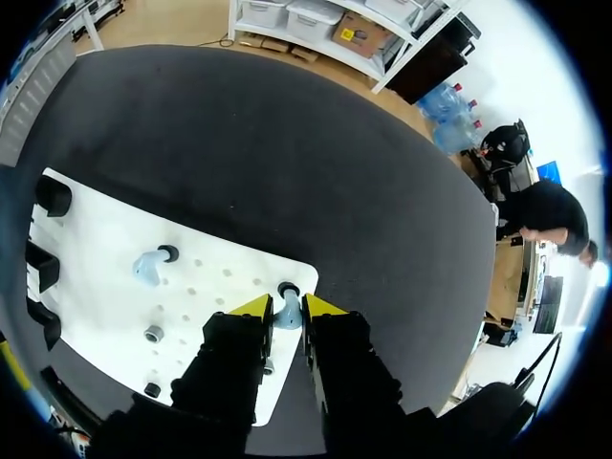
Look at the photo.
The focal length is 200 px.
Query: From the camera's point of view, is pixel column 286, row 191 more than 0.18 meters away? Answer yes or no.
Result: no
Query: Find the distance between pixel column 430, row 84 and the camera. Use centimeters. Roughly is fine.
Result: 94 centimeters
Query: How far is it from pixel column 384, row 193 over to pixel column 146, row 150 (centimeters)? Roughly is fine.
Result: 20 centimeters
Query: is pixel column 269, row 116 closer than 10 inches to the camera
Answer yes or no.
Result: yes
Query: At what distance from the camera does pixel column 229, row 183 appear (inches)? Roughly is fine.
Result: 5 inches
